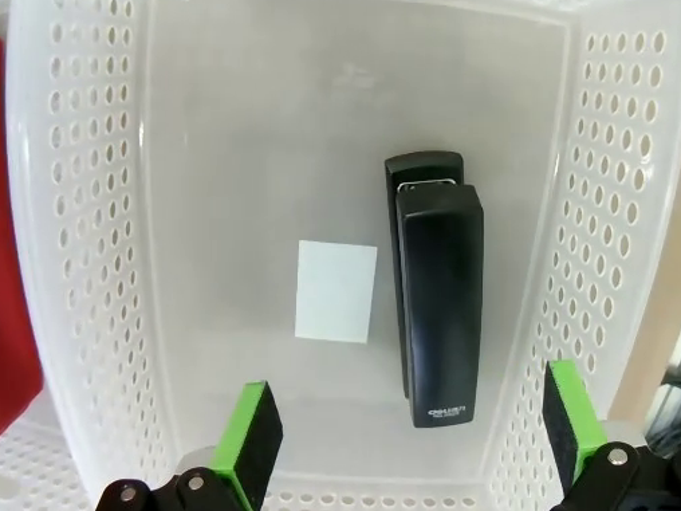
Query: Camera distance of the point at 51,495? Report lengths in mm. Answer in JSON.
Result: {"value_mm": 232}
Query: how far away is the point at 181,231 from the camera in this shot
Report lengths in mm. Answer in JSON.
Result: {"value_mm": 219}
Query: So how far is the point at 51,495 from the point at 181,231? Report lengths in mm. Answer in JSON.
Result: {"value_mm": 186}
Query: What is the distance between the point at 130,294 and the point at 404,337, measured point to point? Report lengths in mm. Answer in JSON.
Result: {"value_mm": 126}
Query: What's the distance to the point at 378,500 from the camera position? Report lengths in mm. Answer in JSON.
Result: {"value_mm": 259}
Query: Work out how far the point at 130,294 is from the camera's viewpoint. Report lengths in mm. Answer in JSON.
Result: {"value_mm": 213}
Query: Please tell me the depth of the point at 573,207 as seen from the camera. Report lengths in mm. Answer in JSON.
Result: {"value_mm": 189}
